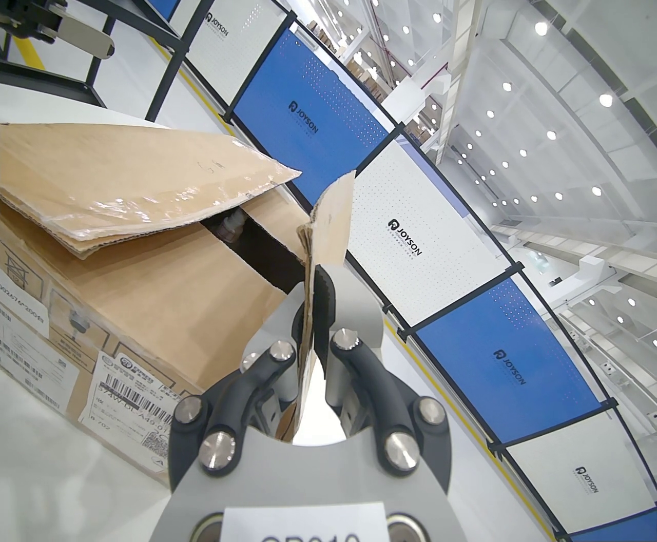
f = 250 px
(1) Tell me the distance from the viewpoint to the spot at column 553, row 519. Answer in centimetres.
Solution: about 226 centimetres
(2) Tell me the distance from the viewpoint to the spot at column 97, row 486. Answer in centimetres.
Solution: about 18 centimetres
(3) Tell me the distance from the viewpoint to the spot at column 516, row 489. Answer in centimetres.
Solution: about 212 centimetres
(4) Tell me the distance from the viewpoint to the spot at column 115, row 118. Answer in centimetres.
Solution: about 46 centimetres
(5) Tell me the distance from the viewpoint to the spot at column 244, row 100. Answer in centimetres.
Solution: about 246 centimetres
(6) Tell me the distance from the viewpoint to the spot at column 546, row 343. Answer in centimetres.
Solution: about 205 centimetres
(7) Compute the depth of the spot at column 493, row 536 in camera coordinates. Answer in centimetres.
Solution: about 148 centimetres
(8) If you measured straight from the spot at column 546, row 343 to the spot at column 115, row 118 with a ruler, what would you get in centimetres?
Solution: about 300 centimetres
